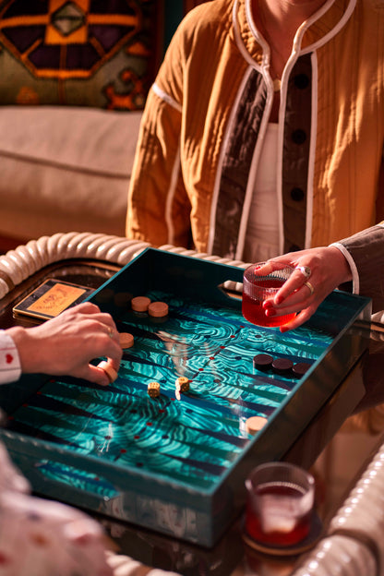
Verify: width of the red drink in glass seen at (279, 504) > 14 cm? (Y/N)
N
